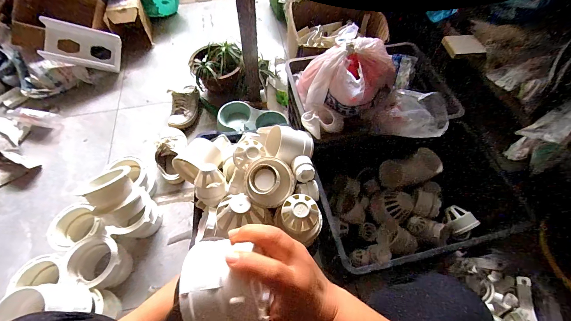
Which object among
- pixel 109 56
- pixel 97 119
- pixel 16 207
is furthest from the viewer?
pixel 109 56

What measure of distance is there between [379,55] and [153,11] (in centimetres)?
137.7

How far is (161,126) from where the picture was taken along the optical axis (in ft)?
3.634

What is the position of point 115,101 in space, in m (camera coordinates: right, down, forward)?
(-0.795, -0.278, 1.191)

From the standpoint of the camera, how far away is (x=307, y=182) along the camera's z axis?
650mm

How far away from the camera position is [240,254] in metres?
0.209

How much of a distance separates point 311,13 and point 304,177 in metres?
0.855

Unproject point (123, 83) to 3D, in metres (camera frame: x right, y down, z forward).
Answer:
(-0.791, -0.373, 1.242)

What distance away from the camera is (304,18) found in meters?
1.148

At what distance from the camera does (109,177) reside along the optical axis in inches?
29.11

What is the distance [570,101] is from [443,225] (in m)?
0.414

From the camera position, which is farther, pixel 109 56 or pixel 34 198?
pixel 109 56

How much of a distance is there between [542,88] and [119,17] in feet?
5.381

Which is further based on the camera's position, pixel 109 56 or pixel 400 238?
pixel 109 56

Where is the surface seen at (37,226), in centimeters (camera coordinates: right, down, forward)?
(-87.3, 23.1, 89.6)

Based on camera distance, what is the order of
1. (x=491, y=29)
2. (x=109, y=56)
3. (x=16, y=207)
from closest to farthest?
(x=491, y=29), (x=16, y=207), (x=109, y=56)

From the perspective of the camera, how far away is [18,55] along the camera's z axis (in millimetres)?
1227

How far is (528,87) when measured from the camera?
1.911 ft

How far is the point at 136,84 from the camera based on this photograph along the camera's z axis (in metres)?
1.242

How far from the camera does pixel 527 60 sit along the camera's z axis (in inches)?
23.67

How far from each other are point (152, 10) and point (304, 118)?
1.269m

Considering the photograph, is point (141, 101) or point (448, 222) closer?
point (448, 222)

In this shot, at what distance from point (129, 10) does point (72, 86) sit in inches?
18.12
